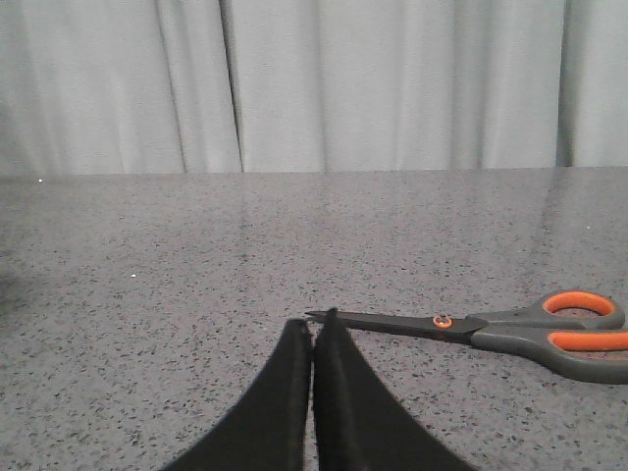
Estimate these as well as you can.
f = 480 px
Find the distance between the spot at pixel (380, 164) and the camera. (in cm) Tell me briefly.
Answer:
61.7cm from the camera.
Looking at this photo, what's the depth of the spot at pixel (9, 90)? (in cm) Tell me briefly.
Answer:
It's 57.7cm away.
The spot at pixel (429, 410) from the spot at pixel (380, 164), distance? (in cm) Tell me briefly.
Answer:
Around 41.9cm, point to point.
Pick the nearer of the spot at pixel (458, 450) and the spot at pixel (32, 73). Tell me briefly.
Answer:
The spot at pixel (458, 450), by the look of it.
